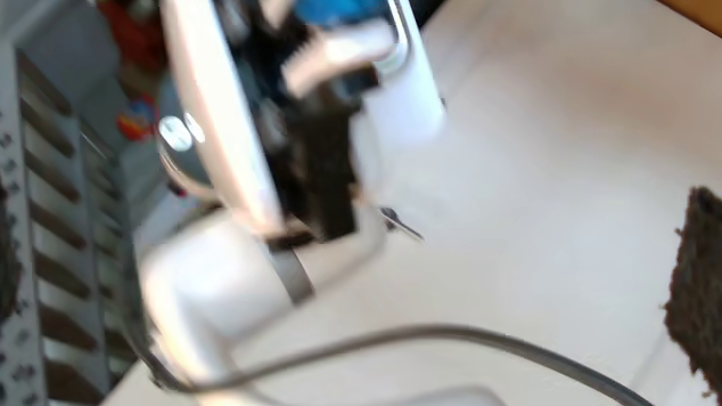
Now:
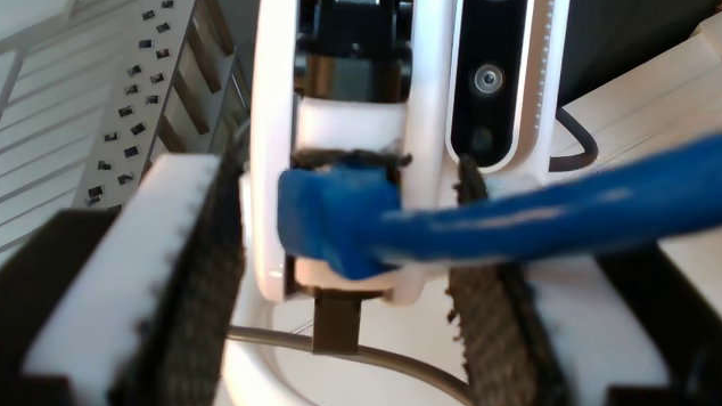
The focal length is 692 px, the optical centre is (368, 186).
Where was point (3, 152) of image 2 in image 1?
out of view
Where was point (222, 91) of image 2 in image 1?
[78, 155]
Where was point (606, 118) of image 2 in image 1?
[447, 45]
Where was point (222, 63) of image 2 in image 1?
[66, 125]
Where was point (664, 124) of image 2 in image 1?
[498, 32]
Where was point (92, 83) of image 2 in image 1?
out of view
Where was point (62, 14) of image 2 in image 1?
out of view
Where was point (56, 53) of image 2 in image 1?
out of view
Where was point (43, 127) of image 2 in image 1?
out of view
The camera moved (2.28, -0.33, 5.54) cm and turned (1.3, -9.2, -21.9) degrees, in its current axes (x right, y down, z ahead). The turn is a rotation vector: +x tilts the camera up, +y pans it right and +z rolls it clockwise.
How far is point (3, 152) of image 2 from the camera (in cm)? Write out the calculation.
Same point in image 1: out of view, so can't triangulate
Depth by eye ≈ 296.5 cm
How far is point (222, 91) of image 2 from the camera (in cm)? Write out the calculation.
Same point in image 1: (78, 155)
Lens distortion: small
Corrected for the turn = (78, 155) rotated by (-1.3, 9.2, 21.9) degrees = (227, 91)
Parallax in x = 227 - 222 = 5 px, too small to triangulate
Depth by eye ≈ 366.4 cm
